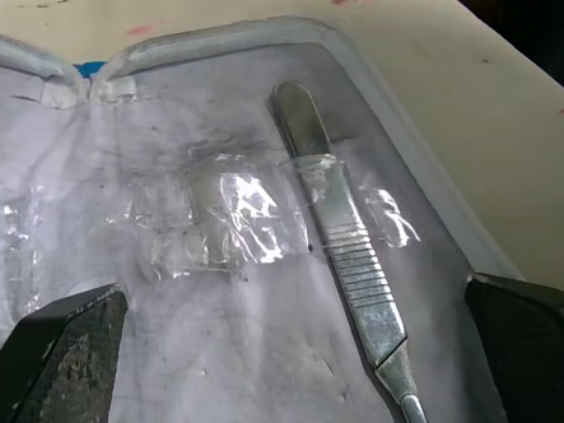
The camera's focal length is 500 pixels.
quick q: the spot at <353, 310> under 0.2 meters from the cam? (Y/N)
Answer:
Y
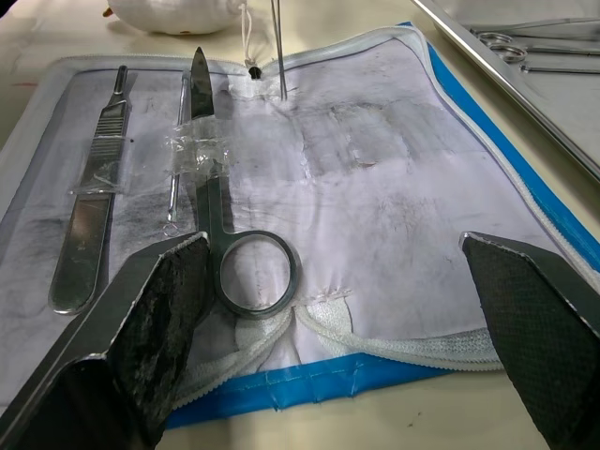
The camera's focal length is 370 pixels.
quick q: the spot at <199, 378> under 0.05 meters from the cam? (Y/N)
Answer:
N
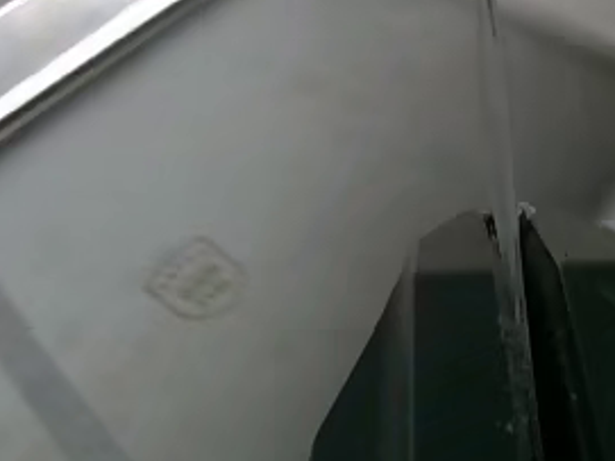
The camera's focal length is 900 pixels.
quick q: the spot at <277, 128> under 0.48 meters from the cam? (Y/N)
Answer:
Y
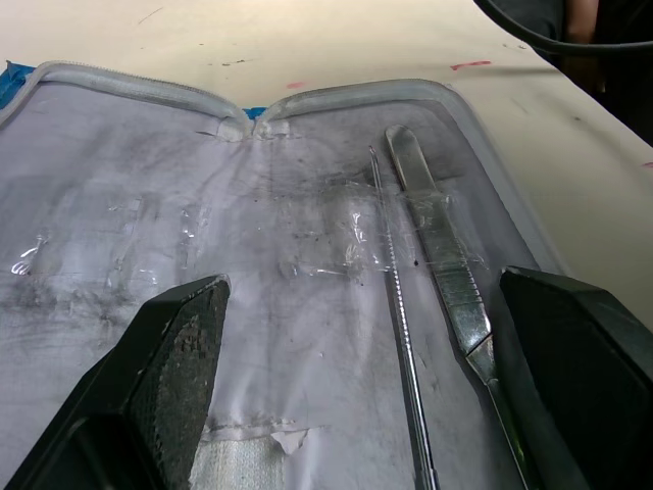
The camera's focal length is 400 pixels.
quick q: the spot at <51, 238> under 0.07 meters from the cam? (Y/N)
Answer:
N
